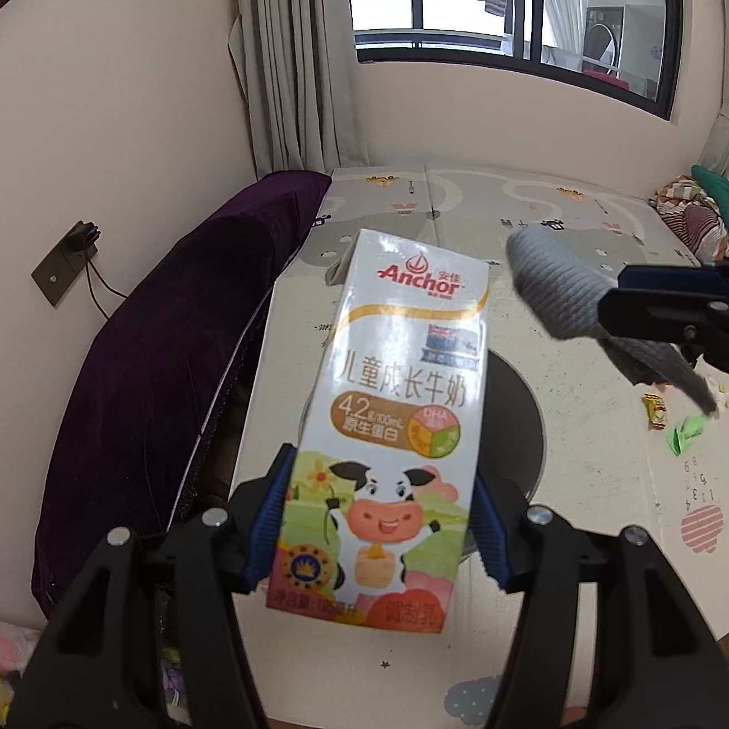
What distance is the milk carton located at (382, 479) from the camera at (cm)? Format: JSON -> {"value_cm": 8.5}
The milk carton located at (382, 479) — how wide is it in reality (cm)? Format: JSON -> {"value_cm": 4.8}
